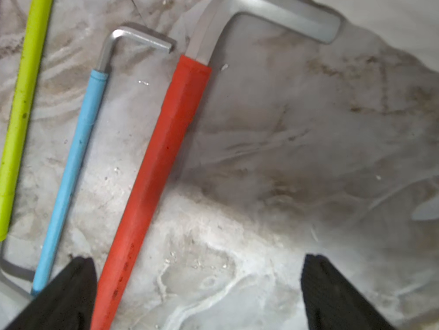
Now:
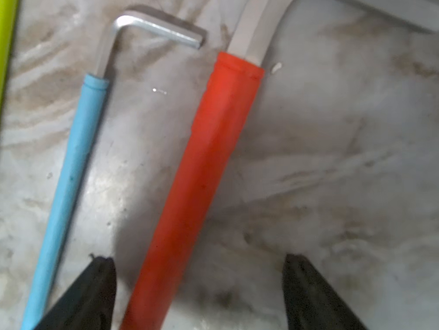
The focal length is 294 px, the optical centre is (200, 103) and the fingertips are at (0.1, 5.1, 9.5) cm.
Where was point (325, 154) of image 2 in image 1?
[259, 130]
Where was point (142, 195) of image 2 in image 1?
[130, 157]
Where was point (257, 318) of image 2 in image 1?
[212, 253]
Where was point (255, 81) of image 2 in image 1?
[205, 76]
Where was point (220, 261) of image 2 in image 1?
[185, 209]
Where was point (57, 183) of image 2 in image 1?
[70, 148]
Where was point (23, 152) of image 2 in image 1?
[48, 124]
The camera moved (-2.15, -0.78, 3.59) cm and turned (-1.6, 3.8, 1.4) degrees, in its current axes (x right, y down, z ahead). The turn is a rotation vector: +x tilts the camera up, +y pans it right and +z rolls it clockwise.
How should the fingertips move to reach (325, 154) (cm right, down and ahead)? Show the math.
Match in image 1: (259, 130)
Lens distortion: small
With the camera's turn undone = (259, 130) rotated by (1.6, -3.8, -1.4) degrees = (239, 120)
Shift in x = 239 - 325 = -86 px
Pixels from centre = 239 - 200 = 39 px
Depth = (focal length * move right - pixels from centre * move ahead) / shift = (294 * (-2.15) - 39 * 3.59) / (-86) = (-632.1 - 140.01) / (-86) = -772.11 / (-86) = 9.0 cm
Right of the camera ≈ 3.8 cm
Down from the camera ≈ 1.4 cm
From the fingertips = (right, down, depth) - fingertips = (3.8, 1.4, 9.0) - (0.1, 5.1, 9.5) = (3.7, -3.7, -0.5) cm
Between the fingers? no
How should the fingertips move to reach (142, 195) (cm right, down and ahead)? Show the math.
Match in image 1: (130, 157)
Lens distortion: small
With the camera's turn undone = (130, 157) rotated by (1.6, -3.8, -1.4) degrees = (111, 151)
Shift in y = 151 - 195 = -44 px
Pixels from centre = 151 - 103 = 48 px
Depth = (focal length * move down - pixels from centre * move ahead) / shift = (294 * (-0.78) - 48 * 3.59) / (-44) = (-229.32 - 172.32) / (-44) = -401.64 / (-44) = 9.1 cm
Right of the camera ≈ -1.8 cm
Down from the camera ≈ 2.6 cm
From the fingertips = (right, down, depth) - fingertips = (-1.8, 2.6, 9.1) - (0.1, 5.1, 9.5) = (-1.9, -2.5, -0.4) cm
Between the fingers? no
